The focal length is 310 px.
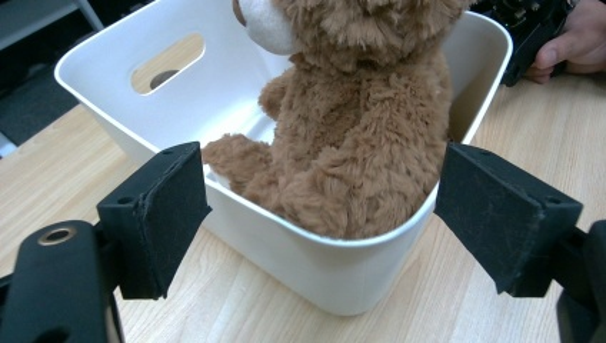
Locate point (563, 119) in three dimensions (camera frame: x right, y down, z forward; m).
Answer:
(0.273, -0.055, 0.322)

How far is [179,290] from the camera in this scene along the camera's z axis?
10.03 inches

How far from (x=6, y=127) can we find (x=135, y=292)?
2.04 m

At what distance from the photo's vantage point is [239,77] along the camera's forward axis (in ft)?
1.15

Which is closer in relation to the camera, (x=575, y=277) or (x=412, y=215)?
(x=575, y=277)

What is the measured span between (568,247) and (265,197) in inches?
5.03

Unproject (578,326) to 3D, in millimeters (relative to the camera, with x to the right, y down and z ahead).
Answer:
(54, 30, 60)

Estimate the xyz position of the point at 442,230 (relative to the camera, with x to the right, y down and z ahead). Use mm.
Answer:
(118, 50, 263)

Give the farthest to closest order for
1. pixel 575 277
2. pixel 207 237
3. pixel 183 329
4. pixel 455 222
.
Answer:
1. pixel 207 237
2. pixel 183 329
3. pixel 455 222
4. pixel 575 277

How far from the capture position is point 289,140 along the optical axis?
20.7cm

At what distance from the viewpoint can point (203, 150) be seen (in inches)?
10.48

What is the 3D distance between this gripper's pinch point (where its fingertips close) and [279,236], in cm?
4.5

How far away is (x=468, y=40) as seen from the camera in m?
0.20

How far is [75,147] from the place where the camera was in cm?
37.6

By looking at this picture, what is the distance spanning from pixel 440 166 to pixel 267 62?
260 mm

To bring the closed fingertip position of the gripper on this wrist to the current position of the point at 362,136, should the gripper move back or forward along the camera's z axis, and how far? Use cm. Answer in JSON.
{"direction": "forward", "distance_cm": 3.9}

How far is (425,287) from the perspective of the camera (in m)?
0.24

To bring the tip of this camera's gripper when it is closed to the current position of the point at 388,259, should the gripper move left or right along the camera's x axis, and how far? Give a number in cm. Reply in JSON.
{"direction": "right", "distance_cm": 3.2}

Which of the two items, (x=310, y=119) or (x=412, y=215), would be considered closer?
(x=412, y=215)

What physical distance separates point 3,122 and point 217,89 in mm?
1855

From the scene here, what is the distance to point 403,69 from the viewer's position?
0.512 feet

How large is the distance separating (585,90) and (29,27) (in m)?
2.15

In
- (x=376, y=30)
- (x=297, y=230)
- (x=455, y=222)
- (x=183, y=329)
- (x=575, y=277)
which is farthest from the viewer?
(x=183, y=329)

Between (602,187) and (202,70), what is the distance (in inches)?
15.25

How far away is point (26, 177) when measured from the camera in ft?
1.16

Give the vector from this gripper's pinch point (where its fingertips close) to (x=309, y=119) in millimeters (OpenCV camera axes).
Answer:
(-1, -28, 85)

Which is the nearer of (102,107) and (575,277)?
(575,277)
